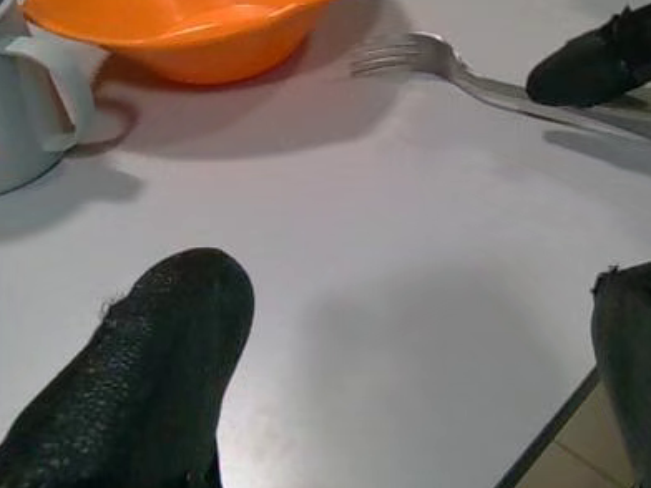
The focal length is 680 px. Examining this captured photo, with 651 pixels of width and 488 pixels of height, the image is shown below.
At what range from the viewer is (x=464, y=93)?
0.339 metres

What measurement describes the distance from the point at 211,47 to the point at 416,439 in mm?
199

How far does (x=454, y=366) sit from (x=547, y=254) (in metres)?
0.063

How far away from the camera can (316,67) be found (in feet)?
1.216

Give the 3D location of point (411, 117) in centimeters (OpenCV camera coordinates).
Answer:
(4.3, -6.3, 33.0)

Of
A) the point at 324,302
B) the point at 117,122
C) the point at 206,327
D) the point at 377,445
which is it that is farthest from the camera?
the point at 117,122

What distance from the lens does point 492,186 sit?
0.288 m

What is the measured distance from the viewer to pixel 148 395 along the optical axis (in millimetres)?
67

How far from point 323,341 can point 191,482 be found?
0.550 feet

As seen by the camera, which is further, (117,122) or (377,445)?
(117,122)

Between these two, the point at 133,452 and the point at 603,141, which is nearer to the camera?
the point at 133,452

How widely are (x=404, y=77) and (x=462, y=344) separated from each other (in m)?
0.174

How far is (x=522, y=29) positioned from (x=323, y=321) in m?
0.229

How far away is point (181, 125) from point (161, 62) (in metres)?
0.034

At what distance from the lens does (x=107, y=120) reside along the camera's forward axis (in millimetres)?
353

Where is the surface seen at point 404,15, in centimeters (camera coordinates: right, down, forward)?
(4.8, -13.8, 40.1)

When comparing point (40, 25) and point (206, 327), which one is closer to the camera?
point (206, 327)

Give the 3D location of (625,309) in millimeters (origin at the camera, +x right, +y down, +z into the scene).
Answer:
(41, 9, 90)

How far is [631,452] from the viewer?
0.283 feet

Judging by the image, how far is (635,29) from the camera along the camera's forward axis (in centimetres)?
26.0

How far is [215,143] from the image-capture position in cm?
33.2

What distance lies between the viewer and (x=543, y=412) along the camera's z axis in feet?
0.698

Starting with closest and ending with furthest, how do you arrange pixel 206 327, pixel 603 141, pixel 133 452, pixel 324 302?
pixel 133 452
pixel 206 327
pixel 324 302
pixel 603 141
